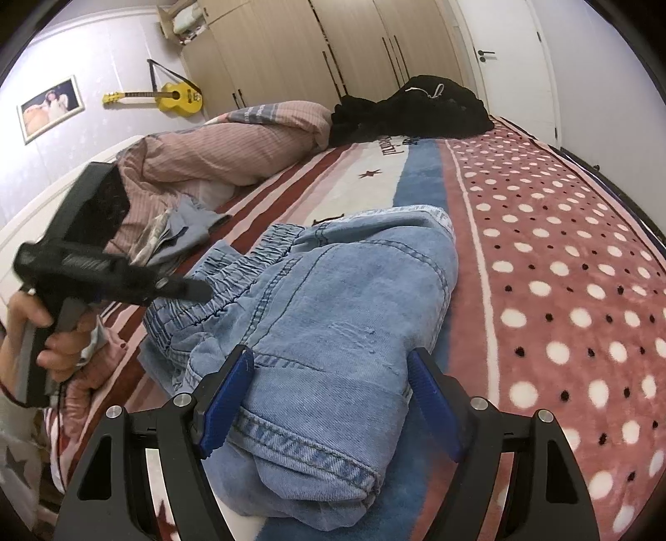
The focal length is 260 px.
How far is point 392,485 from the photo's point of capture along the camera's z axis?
9.9cm

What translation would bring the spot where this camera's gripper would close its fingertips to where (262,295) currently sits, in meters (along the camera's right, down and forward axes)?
(-0.048, -0.028, 0.050)

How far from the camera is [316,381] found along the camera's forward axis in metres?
0.102

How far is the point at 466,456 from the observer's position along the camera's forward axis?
1.97 inches

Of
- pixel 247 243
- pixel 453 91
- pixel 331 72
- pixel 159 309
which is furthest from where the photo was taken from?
pixel 331 72

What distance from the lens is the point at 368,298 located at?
14.1 cm

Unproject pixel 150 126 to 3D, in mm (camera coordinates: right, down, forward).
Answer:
(-1374, -1212, 1340)

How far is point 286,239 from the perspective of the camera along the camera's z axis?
252 mm

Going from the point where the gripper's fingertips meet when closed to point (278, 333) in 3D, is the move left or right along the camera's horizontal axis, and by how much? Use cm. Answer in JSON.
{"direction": "left", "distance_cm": 2.8}

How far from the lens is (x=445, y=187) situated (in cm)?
34.3

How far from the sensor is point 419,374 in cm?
9.7

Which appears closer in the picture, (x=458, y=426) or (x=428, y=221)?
(x=458, y=426)

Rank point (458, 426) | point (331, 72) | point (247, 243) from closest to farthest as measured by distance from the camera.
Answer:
point (458, 426), point (247, 243), point (331, 72)

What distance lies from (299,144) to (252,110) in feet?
0.709

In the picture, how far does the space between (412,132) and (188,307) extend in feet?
2.552

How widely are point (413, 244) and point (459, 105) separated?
0.688 metres

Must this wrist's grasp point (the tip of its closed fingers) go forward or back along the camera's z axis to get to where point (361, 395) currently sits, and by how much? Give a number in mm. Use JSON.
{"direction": "back", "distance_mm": 31}

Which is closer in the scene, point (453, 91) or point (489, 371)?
point (489, 371)

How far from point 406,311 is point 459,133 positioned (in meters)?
0.682

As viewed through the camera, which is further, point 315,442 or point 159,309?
point 159,309

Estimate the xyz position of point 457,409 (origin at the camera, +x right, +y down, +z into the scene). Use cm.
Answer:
(4.1, 4.0, 6.8)

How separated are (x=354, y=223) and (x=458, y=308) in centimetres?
10.8

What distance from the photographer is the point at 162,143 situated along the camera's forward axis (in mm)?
575

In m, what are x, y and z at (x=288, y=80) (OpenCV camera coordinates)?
(-0.294, -1.493, 1.437)

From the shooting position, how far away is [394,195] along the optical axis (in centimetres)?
37.0

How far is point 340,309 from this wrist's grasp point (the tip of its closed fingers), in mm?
25

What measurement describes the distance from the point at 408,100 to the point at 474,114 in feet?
0.663
